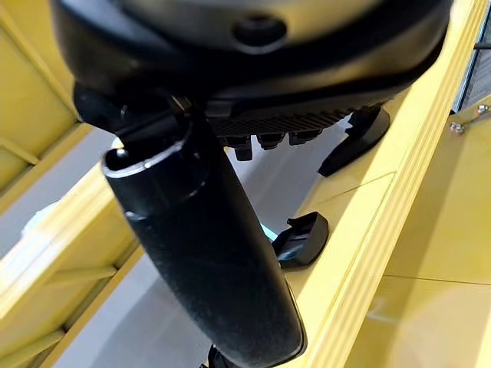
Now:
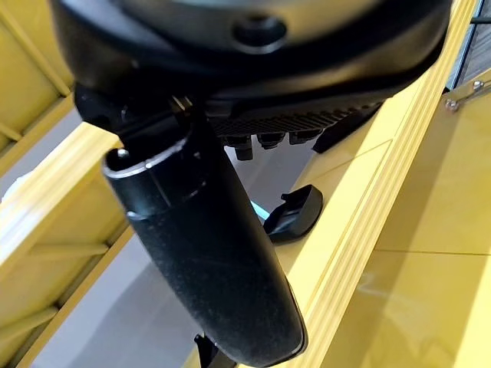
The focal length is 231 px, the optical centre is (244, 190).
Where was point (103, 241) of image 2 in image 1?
[112, 264]
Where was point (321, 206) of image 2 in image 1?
[327, 234]
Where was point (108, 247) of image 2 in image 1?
[116, 269]
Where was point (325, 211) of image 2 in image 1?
[331, 239]
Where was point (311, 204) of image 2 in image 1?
[317, 232]
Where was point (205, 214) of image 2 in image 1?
on the gripper
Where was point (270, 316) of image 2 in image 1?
on the gripper
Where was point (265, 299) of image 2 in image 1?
on the gripper
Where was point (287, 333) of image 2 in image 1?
on the gripper
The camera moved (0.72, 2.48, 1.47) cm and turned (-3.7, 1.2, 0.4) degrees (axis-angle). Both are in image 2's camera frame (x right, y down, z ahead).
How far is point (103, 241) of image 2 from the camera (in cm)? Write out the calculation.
Same point in image 1: (112, 264)
Lens distortion: small
Without the rotation = (112, 264) rotated by (3.7, -1.2, -0.4) degrees = (109, 250)
Shift in y = 250 − 241 = 9 px, too small to triangulate
Depth ≈ 65.6 cm
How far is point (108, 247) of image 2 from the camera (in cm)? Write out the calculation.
Same point in image 1: (116, 269)
Lens distortion: small
Without the rotation = (116, 269) rotated by (3.7, -1.2, -0.4) degrees = (113, 254)
Shift in y = 254 − 247 = 7 px, too small to triangulate
Depth ≈ 67.1 cm
